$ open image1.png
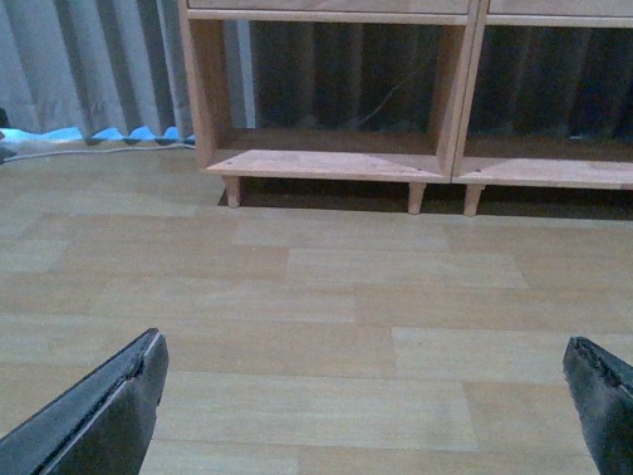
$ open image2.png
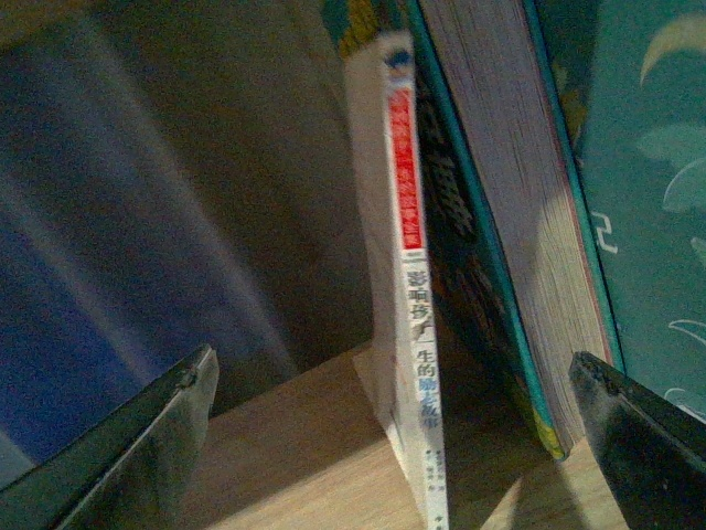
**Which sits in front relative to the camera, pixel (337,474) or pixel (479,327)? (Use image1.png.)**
pixel (337,474)

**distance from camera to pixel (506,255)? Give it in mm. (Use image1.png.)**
1095 millimeters

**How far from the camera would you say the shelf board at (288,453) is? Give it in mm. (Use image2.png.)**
304 millimeters

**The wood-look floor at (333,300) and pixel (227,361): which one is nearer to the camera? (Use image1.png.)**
pixel (227,361)

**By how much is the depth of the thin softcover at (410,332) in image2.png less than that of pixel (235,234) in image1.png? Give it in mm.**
1022 millimeters

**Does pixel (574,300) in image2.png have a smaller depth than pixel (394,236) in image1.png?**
yes

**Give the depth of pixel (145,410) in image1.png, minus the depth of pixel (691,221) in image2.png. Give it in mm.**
-33 millimeters

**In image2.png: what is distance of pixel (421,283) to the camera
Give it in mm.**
133 millimeters

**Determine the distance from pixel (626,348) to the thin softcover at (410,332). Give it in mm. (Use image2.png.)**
106 millimeters

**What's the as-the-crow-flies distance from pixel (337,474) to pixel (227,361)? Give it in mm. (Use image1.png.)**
268 millimeters

